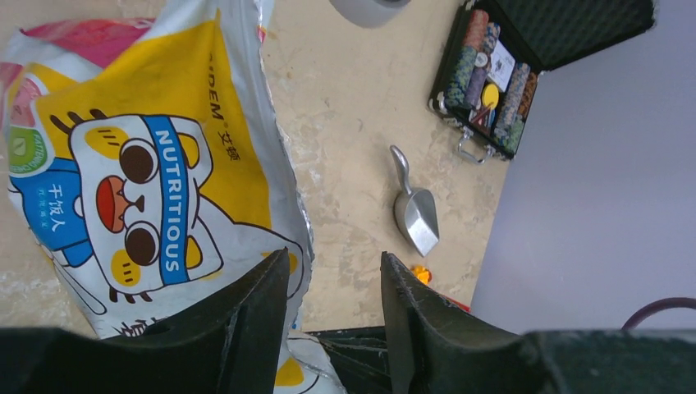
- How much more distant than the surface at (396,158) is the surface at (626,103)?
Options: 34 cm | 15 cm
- 15 cm
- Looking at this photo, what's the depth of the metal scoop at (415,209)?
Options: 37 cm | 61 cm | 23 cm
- 61 cm
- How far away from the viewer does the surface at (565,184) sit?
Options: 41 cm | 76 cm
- 76 cm
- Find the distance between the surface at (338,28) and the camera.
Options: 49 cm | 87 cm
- 49 cm
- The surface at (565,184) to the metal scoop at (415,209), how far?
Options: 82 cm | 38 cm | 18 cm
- 38 cm
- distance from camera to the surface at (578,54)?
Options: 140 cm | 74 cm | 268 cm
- 74 cm
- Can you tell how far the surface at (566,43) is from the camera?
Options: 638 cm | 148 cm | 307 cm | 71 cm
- 71 cm
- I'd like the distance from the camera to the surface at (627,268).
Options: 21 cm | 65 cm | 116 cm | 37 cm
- 65 cm
